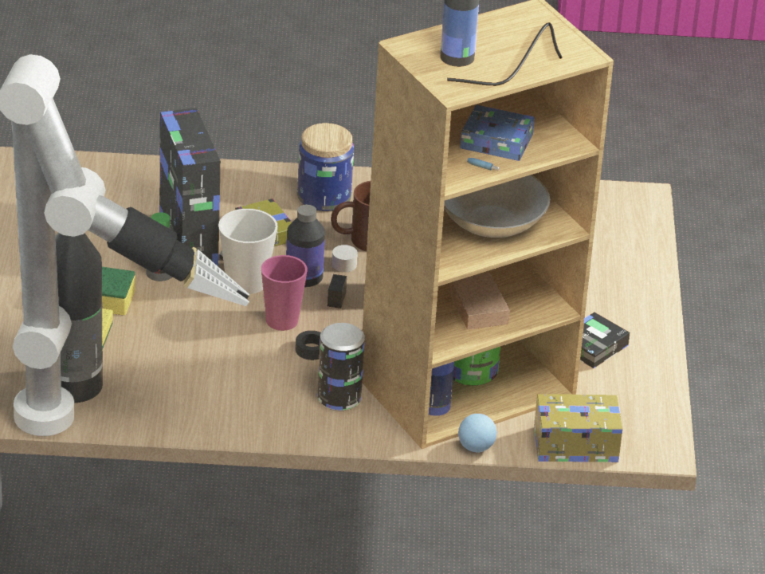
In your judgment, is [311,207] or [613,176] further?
[613,176]

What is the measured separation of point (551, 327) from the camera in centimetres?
443.7

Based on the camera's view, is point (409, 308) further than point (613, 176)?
No

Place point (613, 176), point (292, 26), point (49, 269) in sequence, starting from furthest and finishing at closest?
point (292, 26) > point (613, 176) > point (49, 269)

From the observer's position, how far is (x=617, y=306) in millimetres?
4741

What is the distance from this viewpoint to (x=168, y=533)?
5.453 m

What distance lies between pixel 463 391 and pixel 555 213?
12.74 inches

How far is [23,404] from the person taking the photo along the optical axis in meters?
4.418

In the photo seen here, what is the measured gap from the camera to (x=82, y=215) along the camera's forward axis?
13.549 ft

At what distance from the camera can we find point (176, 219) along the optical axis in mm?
4723

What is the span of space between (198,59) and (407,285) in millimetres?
2504

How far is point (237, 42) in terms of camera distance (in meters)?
6.804

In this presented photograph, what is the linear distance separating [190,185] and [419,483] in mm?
1149

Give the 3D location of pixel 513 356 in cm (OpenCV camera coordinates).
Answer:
(20.1, 10.7, 461.3)

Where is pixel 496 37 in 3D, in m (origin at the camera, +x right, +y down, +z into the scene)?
(0.160, -0.352, 4.229)

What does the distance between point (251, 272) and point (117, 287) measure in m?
0.210

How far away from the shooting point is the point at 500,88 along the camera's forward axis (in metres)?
4.122
